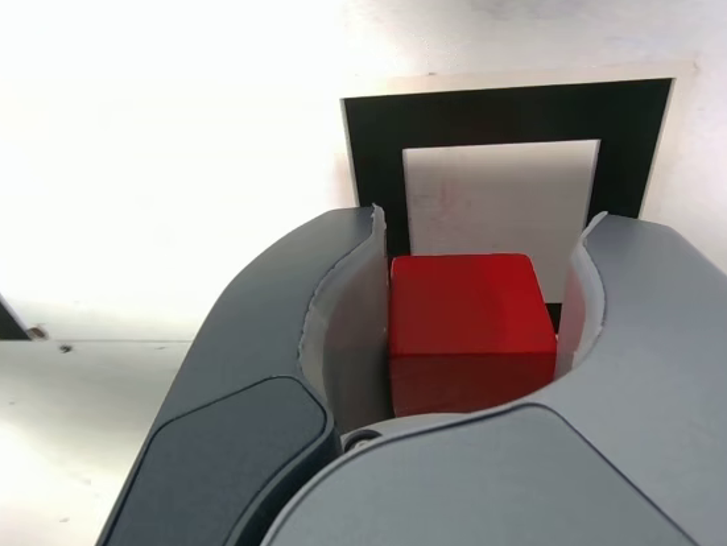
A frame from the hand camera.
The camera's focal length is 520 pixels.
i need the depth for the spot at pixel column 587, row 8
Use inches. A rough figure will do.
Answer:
5 in
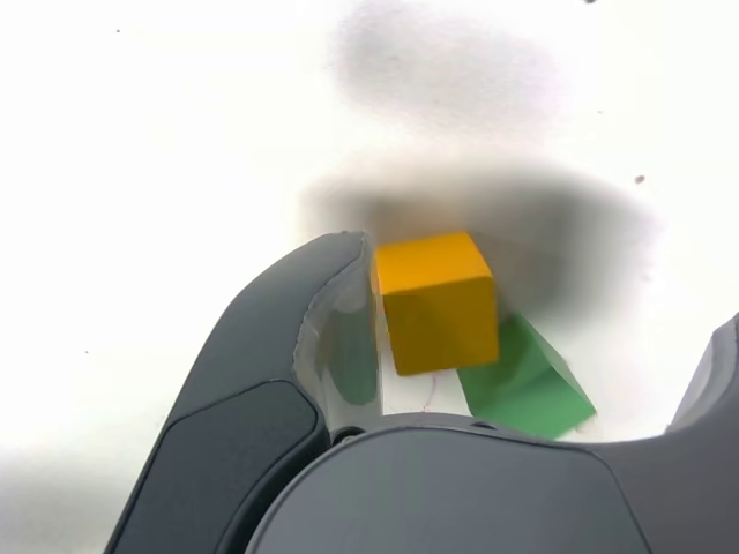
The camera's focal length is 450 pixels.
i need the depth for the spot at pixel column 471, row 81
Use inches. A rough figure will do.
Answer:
6 in
